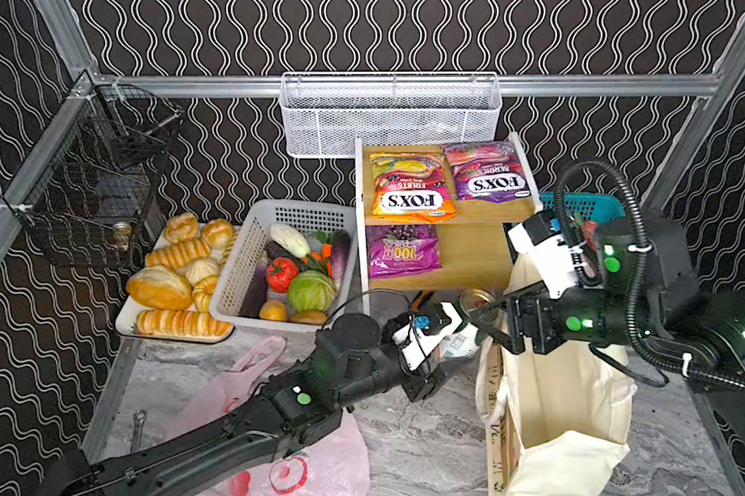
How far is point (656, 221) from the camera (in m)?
0.44
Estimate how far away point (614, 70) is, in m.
0.95
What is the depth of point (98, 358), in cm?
99.5
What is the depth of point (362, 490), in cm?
83.4
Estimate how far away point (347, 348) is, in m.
0.54
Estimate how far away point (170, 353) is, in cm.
102.1
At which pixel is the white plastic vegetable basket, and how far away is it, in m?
(288, 265), 1.078 m
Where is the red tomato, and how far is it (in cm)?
(280, 271), 107.2 cm
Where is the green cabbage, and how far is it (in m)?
(312, 291), 1.009 m
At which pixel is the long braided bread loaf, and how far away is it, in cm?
(151, 321), 102.9 cm
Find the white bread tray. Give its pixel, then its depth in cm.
(127, 322), 105.9 cm
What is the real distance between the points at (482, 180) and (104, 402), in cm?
85.1
